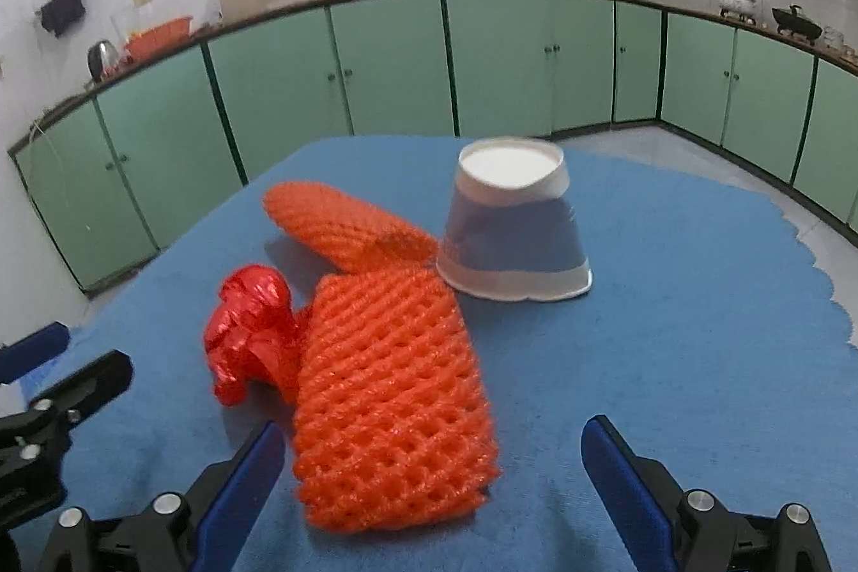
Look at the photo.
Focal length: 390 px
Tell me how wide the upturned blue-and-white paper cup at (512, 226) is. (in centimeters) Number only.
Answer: 6.0
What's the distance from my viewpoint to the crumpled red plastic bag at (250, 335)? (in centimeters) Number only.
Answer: 15.6
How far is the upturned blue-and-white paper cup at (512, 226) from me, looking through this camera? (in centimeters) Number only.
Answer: 16.8
